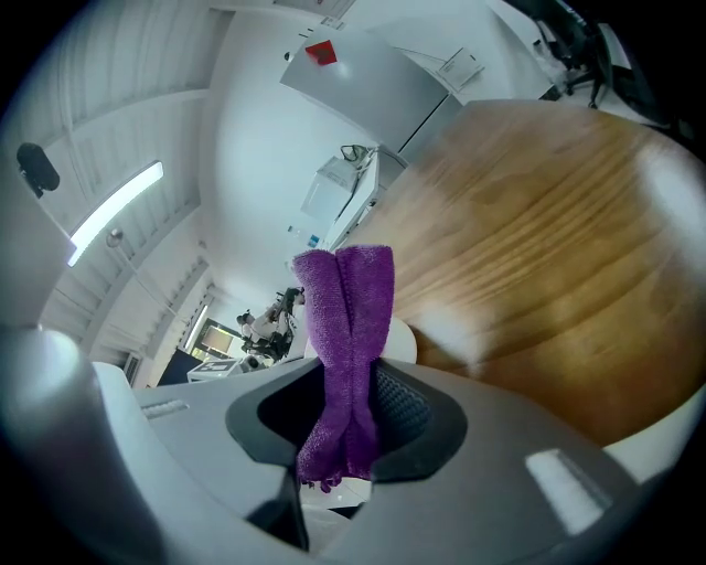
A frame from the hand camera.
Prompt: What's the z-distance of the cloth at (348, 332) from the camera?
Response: I'd say 10 centimetres.

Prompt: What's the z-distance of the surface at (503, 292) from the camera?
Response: I'd say 11 centimetres.

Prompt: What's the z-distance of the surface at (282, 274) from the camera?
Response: I'd say 307 centimetres.

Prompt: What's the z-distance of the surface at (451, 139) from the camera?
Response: I'd say 27 centimetres.

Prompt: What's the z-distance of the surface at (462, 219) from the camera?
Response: I'd say 18 centimetres.

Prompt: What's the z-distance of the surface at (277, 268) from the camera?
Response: I'd say 298 centimetres.

